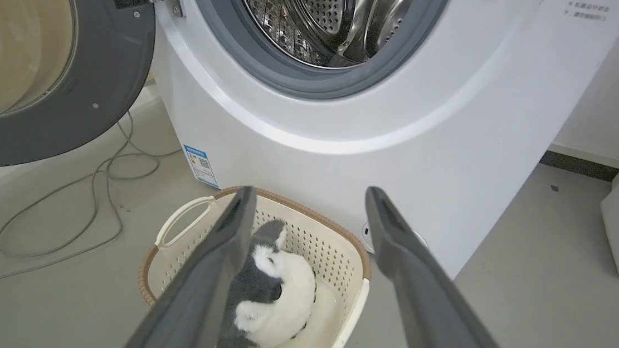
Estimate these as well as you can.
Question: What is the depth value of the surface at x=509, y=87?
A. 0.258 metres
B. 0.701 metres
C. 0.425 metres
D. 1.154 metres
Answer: A.

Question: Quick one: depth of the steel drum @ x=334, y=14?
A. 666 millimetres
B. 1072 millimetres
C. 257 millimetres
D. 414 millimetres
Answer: A.

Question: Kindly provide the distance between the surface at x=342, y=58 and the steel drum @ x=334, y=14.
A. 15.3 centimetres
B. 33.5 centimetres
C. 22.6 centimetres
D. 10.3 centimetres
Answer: D.

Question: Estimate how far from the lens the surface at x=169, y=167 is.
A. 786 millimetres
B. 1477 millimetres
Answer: A.

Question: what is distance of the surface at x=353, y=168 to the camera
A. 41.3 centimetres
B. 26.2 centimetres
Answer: A.

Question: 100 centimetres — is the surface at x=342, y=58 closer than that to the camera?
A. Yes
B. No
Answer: A.

